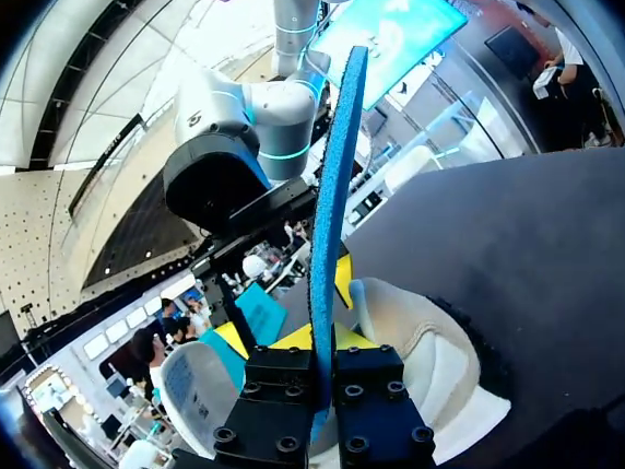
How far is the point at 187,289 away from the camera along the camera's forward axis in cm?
681.0

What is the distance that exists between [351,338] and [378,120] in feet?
18.52

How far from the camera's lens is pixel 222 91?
237mm

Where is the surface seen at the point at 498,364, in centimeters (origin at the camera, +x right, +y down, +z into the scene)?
(12.7, 9.0, 10.1)

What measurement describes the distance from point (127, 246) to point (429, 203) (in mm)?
7986

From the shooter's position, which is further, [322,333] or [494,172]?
[494,172]

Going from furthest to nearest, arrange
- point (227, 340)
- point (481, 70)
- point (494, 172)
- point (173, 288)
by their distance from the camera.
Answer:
point (173, 288), point (481, 70), point (494, 172), point (227, 340)

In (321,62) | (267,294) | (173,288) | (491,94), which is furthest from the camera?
(173,288)

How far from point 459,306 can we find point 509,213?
0.14m

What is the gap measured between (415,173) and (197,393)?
1.68 metres

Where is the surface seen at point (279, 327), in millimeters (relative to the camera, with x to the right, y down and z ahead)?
(-94, 255, 598)

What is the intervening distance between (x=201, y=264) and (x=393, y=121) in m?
5.27

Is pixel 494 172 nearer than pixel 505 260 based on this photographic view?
No

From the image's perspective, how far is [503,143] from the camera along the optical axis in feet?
3.97

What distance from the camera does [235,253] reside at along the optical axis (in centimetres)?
19.7

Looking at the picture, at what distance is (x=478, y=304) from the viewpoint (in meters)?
0.16

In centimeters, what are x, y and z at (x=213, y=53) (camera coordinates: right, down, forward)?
(-251.0, -444.9, 399.0)

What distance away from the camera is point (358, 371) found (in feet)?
0.22

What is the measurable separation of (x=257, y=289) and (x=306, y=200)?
551 millimetres

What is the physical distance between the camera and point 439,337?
0.281 feet

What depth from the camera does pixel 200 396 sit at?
0.11 m

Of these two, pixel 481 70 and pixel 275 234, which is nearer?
pixel 275 234

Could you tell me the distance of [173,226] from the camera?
6678mm
